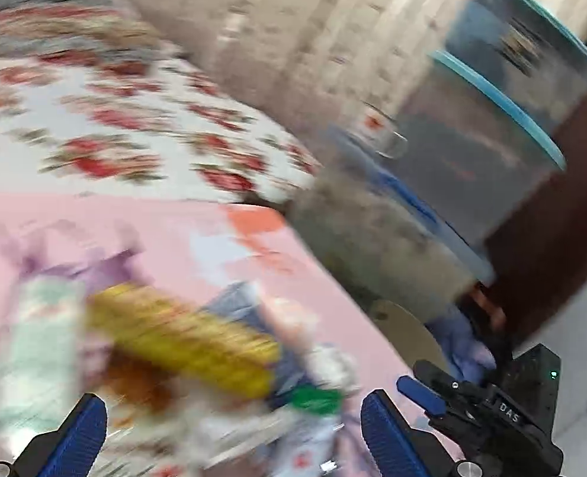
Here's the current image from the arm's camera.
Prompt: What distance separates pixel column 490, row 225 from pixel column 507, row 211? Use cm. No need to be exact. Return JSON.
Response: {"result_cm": 5}

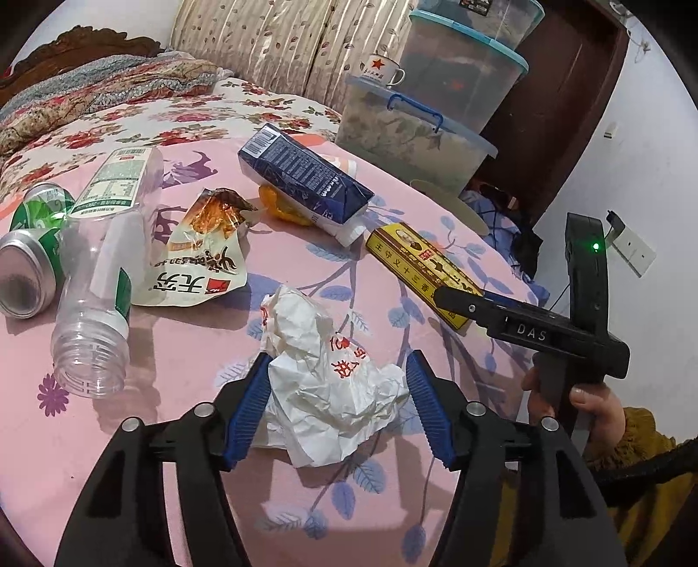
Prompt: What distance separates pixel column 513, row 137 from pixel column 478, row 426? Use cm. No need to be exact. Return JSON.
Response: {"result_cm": 166}

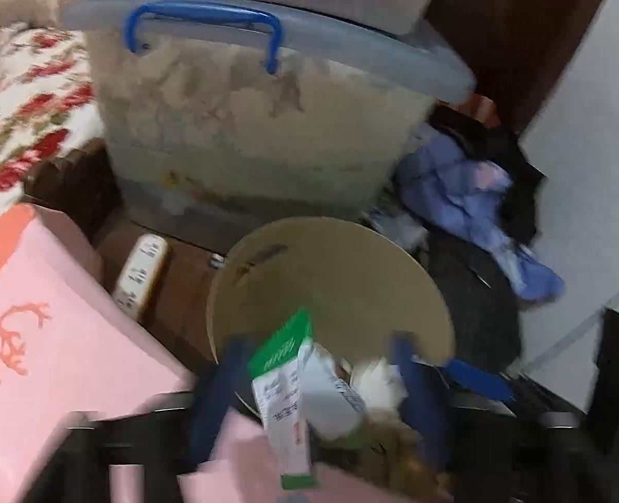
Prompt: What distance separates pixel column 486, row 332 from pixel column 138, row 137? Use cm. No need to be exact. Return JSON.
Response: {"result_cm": 70}

